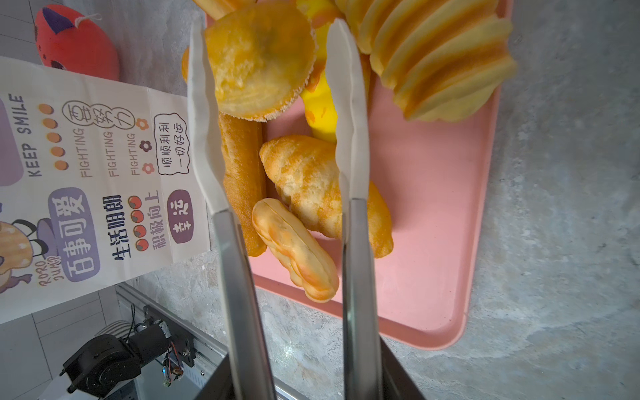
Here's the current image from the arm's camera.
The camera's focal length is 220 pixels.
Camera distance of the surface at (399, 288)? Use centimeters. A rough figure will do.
20
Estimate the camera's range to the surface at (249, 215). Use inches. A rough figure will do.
9
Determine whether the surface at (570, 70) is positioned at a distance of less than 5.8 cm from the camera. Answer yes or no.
No.
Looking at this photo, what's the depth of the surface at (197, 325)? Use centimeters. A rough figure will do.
44
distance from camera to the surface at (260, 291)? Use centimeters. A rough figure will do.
31
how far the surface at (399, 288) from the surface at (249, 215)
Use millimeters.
157
